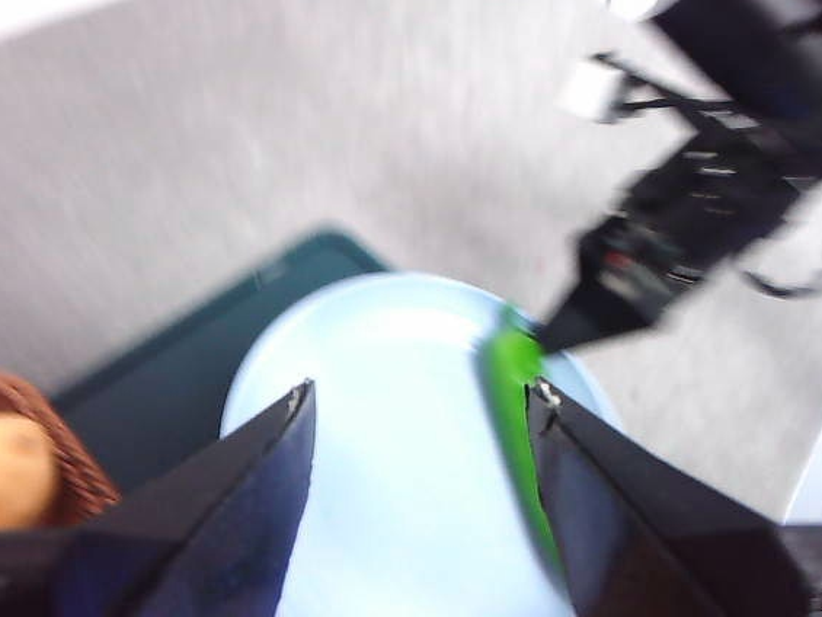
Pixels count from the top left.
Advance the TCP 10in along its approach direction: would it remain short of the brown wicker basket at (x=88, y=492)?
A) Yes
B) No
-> B) No
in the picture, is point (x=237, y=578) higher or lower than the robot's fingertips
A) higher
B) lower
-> B) lower
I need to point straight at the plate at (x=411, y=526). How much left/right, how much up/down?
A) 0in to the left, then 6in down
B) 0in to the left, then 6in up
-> A) 0in to the left, then 6in down
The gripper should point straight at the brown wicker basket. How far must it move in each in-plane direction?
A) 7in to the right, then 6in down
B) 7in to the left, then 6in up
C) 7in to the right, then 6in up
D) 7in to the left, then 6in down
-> D) 7in to the left, then 6in down
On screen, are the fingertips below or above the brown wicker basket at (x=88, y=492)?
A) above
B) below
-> A) above
